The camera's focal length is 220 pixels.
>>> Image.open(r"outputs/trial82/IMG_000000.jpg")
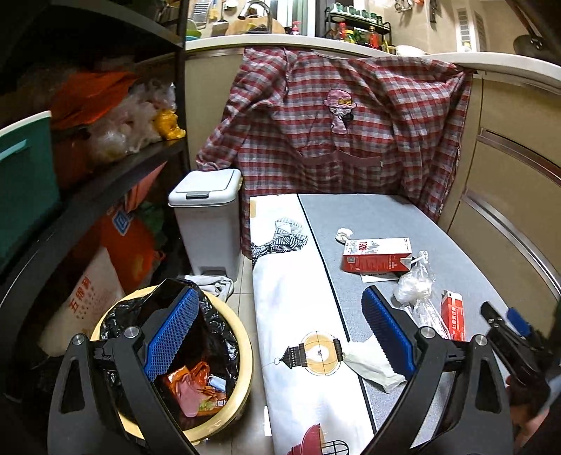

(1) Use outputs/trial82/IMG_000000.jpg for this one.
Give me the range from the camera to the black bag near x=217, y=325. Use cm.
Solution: 28.6cm
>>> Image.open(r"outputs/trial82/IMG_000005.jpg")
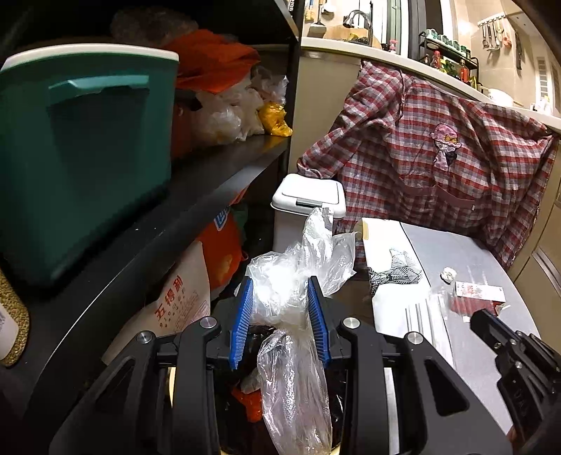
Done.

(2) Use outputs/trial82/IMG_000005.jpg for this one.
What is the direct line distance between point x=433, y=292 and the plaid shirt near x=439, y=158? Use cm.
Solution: 47.2cm
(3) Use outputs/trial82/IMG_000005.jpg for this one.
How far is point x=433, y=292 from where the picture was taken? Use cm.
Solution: 32.9cm
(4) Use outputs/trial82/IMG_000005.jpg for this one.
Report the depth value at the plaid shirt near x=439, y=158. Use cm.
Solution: 54.4cm
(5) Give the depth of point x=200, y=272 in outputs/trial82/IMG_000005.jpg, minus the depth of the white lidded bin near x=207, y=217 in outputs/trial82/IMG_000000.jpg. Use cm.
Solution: -21.3cm
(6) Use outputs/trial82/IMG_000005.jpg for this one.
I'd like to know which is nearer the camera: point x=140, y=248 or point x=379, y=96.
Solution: point x=140, y=248
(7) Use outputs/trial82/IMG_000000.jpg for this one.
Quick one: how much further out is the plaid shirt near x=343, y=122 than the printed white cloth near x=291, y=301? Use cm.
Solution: 30.7cm
